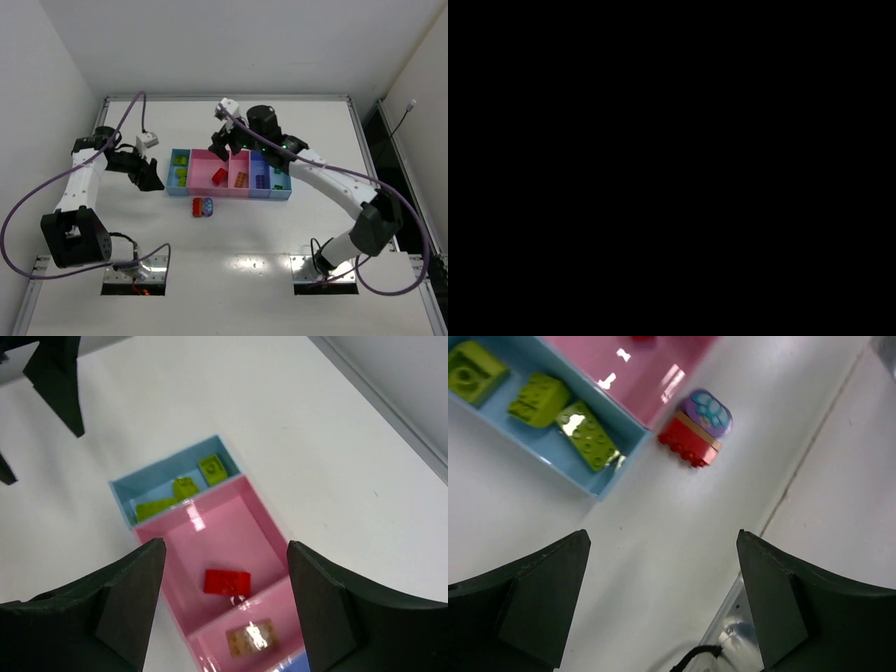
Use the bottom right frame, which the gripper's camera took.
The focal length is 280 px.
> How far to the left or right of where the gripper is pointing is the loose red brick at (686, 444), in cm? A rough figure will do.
Right by 2 centimetres.
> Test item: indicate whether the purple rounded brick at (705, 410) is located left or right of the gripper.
Right.
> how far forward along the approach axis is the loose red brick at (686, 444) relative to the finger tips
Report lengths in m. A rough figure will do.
0.16 metres.
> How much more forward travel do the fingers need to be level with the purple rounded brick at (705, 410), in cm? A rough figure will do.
19 centimetres.
